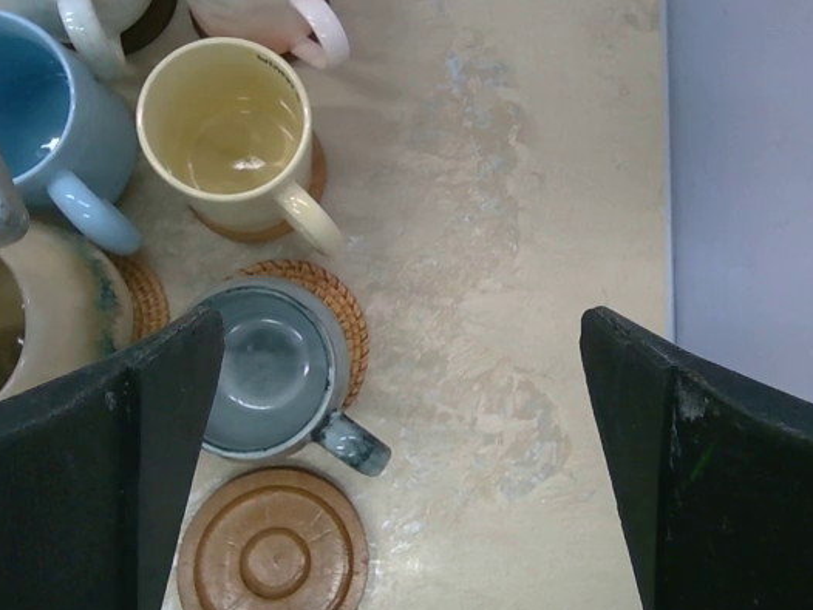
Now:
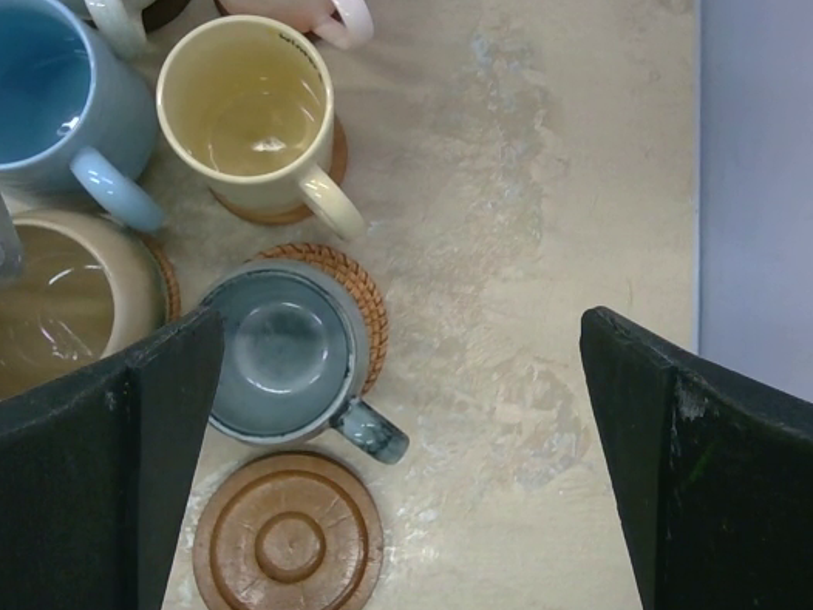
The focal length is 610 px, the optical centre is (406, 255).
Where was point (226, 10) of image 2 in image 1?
[204, 32]
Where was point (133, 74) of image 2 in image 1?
[112, 96]
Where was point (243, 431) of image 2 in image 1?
[225, 448]
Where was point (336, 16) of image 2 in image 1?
[312, 37]
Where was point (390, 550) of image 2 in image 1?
[375, 563]
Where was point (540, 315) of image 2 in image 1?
[518, 326]
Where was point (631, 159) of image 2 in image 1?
[603, 172]
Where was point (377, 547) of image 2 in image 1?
[362, 560]
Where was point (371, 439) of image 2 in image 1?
[353, 451]
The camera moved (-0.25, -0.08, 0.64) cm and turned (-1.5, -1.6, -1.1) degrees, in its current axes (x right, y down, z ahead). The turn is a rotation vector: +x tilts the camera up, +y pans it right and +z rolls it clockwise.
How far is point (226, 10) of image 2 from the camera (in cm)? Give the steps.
Match in image 1: (204, 32)
Lens distortion: small
Corrected for the turn = (204, 32) rotated by (1.5, 1.6, 1.1) degrees = (225, 12)
Parallax in y = 12 - 10 = 2 px, too small to triangulate
Depth ≈ 37.3 cm
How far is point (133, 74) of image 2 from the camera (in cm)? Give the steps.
Match in image 1: (112, 96)
Lens distortion: small
Corrected for the turn = (112, 96) rotated by (1.5, 1.6, 1.1) degrees = (134, 76)
Parallax in y = 76 - 74 = 2 px, too small to triangulate
Depth ≈ 33.2 cm
